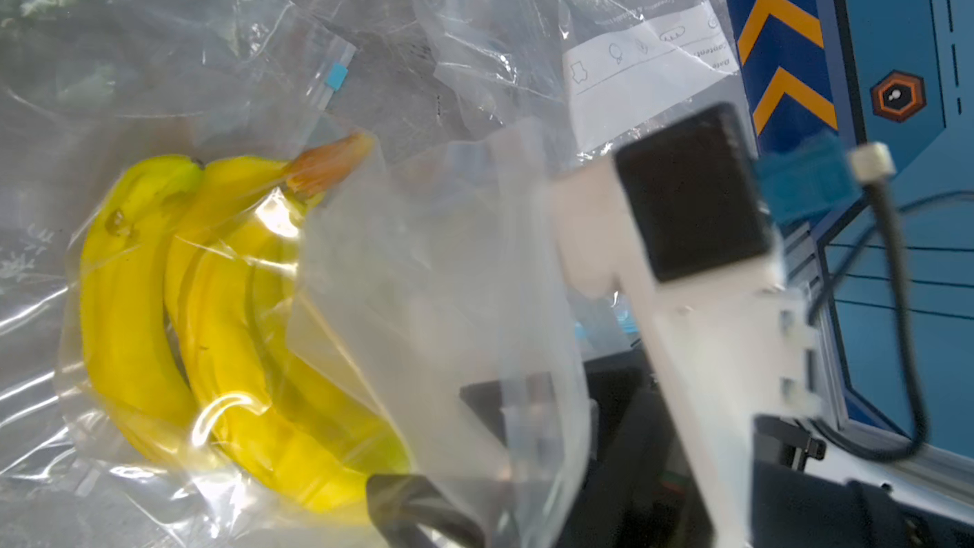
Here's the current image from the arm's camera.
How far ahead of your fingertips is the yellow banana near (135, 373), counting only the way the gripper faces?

The yellow banana near (135, 373) is 105 millimetres ahead.

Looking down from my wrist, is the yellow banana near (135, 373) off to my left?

Yep.

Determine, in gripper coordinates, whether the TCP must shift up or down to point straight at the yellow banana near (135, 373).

Shift down.

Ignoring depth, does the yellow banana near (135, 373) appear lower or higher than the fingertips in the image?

The yellow banana near (135, 373) is higher in the image.

